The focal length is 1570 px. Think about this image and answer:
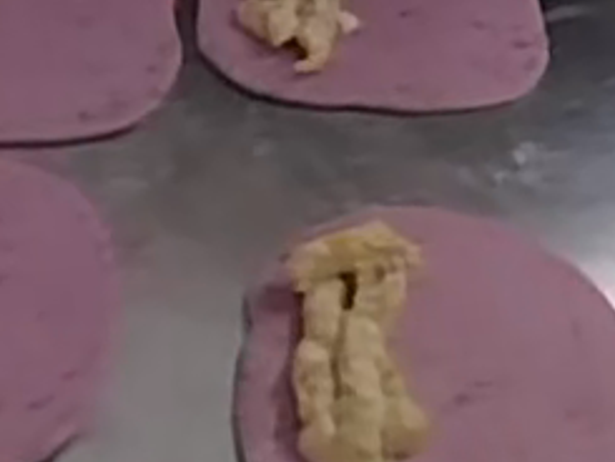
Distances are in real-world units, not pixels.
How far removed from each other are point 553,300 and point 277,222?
3.83 inches

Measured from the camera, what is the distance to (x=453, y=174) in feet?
1.943

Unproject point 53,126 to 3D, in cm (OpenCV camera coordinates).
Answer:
(-9.1, -3.8, 56.2)

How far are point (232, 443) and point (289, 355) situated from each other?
3.5cm

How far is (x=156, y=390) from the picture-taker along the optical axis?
0.497 meters

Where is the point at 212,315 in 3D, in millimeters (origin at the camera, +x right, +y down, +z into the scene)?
(-32, 28, 520)

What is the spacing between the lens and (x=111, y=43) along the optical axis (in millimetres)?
590

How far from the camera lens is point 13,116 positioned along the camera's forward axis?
1.843 ft

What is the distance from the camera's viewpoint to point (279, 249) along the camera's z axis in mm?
541

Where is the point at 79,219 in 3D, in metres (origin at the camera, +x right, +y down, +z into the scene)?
(-0.079, -0.004, 0.538)

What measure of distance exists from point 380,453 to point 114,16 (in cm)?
21.7

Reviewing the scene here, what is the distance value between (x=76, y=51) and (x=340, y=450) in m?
0.199

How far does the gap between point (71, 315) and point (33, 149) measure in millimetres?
77

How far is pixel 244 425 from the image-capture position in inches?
19.52

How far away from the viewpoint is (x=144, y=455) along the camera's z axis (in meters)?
0.480

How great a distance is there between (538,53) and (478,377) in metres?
0.164

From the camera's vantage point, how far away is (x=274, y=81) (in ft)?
1.955

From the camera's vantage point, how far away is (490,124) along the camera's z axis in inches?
23.82
